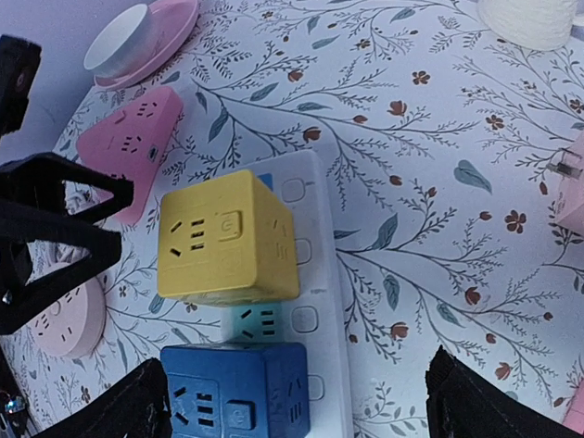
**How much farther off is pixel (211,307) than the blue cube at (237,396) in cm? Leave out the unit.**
11.6

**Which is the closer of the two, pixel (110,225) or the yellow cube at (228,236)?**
yellow cube at (228,236)

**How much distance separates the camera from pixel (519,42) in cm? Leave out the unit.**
20.6

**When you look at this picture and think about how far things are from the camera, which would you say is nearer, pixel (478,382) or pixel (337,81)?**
pixel (478,382)

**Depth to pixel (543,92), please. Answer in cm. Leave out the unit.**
19.3

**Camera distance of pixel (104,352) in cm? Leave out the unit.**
25.9

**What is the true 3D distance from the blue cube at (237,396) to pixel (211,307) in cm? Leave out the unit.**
12.2

